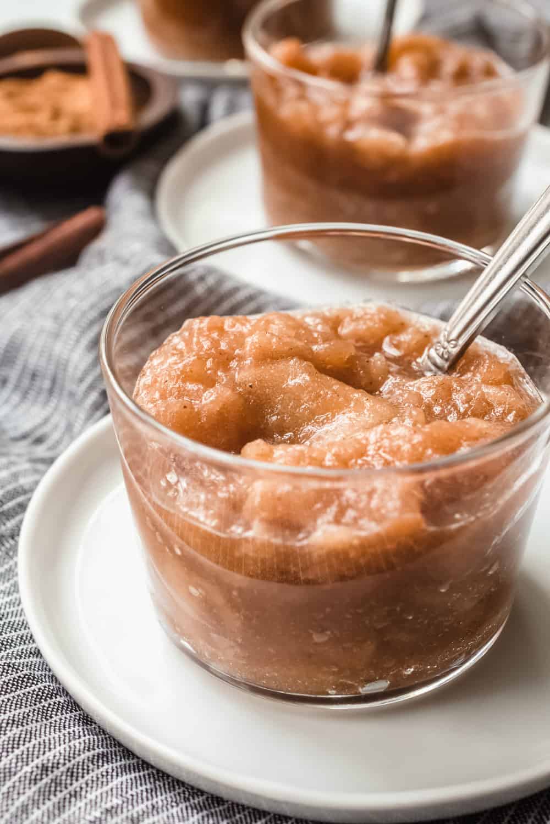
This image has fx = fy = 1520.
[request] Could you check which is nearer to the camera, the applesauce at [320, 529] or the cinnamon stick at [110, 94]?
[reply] That's the applesauce.
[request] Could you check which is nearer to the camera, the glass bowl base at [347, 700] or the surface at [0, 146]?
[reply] That's the glass bowl base at [347, 700].
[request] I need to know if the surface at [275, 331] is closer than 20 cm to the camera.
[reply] no
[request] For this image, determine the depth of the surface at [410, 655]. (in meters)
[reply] About 0.318 m from the camera.
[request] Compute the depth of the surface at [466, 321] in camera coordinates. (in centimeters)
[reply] About 33.9 cm.
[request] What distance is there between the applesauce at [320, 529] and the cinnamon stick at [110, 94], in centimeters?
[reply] approx 29.0 cm
